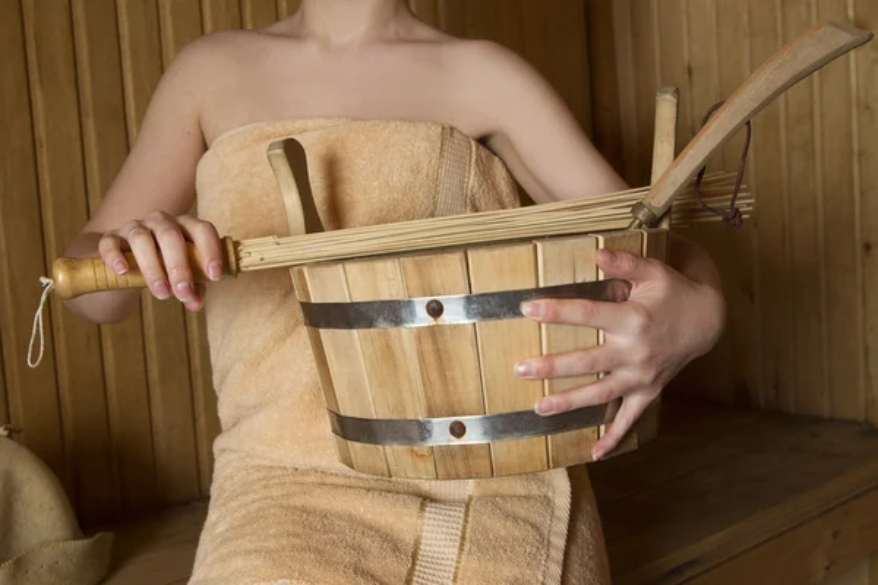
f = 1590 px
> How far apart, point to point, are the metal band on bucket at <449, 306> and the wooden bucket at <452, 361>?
5.8 centimeters
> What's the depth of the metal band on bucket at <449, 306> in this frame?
142.5 centimeters
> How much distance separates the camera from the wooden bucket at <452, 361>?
145.2 centimeters
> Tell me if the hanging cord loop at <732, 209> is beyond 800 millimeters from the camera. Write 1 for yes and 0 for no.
1
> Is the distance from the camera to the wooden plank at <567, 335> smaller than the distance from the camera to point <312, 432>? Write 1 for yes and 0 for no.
1
